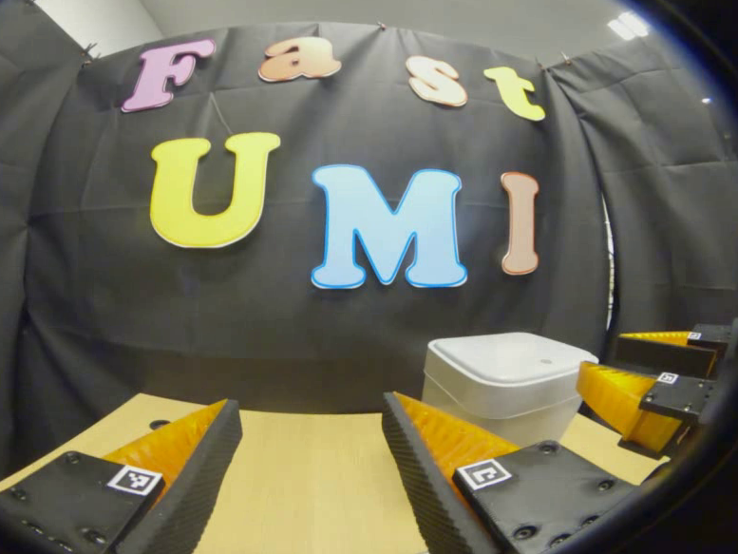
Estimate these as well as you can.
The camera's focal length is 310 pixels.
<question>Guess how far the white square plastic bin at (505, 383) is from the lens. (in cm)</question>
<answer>30.6 cm</answer>
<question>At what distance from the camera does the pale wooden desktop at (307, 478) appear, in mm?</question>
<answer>437 mm</answer>
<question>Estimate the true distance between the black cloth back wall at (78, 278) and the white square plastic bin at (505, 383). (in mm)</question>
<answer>995 mm</answer>
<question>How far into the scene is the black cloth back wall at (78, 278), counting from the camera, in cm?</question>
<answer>55.5 cm</answer>
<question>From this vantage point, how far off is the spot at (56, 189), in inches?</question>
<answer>20.2 in</answer>
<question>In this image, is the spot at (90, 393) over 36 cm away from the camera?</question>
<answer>Yep</answer>
